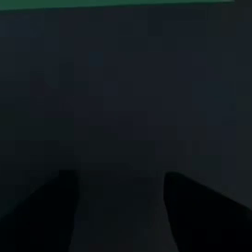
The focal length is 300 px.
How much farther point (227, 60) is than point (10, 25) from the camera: 3 centimeters.
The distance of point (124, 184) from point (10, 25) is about 7 centimeters.
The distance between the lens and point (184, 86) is 12 centimeters.
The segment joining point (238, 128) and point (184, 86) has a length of 3 centimeters.
